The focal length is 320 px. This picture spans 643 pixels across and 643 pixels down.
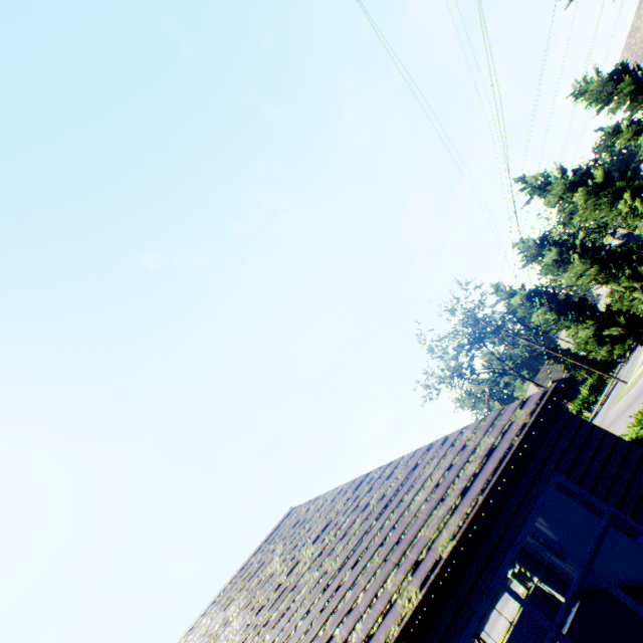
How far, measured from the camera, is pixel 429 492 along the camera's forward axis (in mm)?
6125

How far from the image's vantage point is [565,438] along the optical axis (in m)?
5.54

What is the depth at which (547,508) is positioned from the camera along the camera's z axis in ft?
28.3

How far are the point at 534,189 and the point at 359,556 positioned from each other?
25.2 metres

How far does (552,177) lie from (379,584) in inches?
1005

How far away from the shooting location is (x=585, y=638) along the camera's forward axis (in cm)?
902

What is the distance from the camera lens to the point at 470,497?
527cm

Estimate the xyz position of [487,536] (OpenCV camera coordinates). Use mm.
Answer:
(2570, 3315, 4969)

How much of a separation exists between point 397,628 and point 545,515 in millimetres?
7073

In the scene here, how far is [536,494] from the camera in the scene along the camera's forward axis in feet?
16.9

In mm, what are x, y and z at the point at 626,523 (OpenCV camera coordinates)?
(4442, 2949, 4684)

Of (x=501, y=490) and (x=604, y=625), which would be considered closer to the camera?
(x=501, y=490)

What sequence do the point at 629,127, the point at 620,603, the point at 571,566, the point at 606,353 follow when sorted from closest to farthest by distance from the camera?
the point at 620,603, the point at 571,566, the point at 606,353, the point at 629,127

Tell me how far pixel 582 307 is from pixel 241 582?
3117 centimetres

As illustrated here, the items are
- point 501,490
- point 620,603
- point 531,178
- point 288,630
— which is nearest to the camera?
point 501,490

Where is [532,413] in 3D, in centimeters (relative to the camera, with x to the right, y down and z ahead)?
(376, 164, 572)

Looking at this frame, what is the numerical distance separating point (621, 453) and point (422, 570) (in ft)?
12.2

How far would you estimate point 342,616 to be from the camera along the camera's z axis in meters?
5.33

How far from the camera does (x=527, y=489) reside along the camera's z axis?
17.1 feet

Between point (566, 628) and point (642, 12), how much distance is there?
44.7m

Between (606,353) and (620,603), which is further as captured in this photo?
(606,353)

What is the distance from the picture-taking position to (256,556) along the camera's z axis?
976 cm

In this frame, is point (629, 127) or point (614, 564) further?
point (629, 127)
